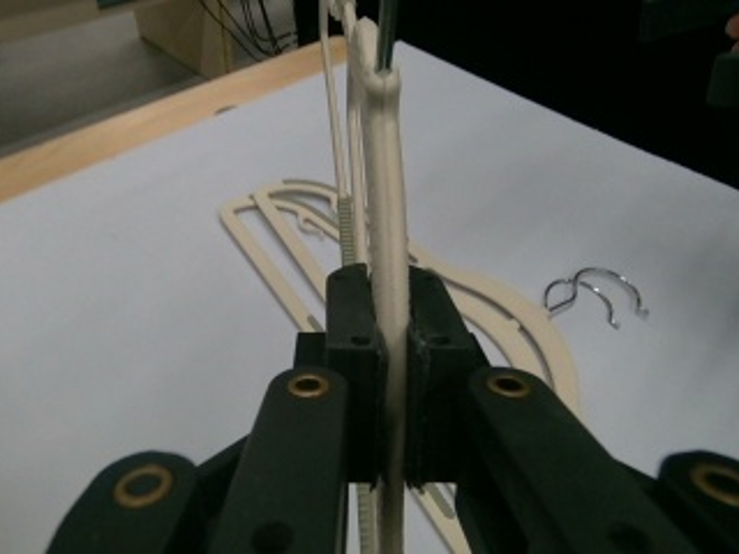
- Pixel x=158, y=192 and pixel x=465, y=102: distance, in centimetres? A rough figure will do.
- 34 cm
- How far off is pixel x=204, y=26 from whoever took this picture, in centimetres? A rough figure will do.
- 160 cm
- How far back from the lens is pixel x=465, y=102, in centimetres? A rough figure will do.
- 55 cm
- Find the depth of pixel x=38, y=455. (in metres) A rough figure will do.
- 0.26 m
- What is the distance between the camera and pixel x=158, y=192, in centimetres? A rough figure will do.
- 41 cm
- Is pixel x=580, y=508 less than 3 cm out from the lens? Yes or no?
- no
